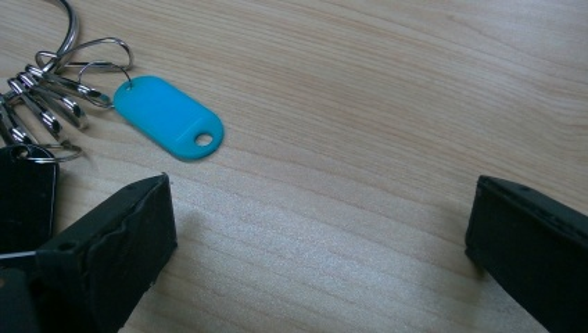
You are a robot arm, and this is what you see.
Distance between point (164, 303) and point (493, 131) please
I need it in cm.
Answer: 13.0
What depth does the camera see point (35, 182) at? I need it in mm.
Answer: 97
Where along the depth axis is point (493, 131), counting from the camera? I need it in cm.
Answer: 11.5
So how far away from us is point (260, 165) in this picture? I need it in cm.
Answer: 10.8
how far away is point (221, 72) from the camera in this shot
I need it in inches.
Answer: 5.0
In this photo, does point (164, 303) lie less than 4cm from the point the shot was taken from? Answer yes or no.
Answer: No
